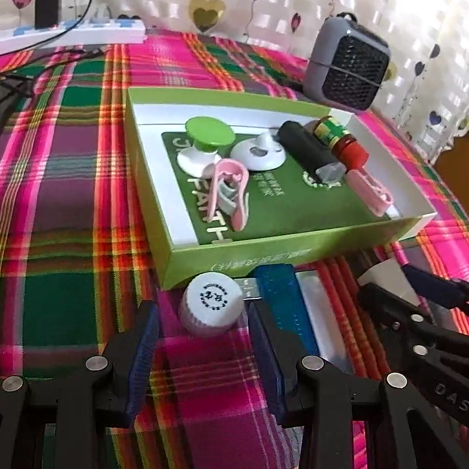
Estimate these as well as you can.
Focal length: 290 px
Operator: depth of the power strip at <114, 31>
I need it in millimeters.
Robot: Depth: 324 mm.
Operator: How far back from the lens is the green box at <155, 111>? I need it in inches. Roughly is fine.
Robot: 8 in, roughly.
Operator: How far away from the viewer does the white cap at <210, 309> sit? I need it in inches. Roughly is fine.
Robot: Looks like 5 in.
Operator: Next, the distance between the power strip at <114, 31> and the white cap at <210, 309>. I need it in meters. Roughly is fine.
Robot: About 0.40 m, straight-line.
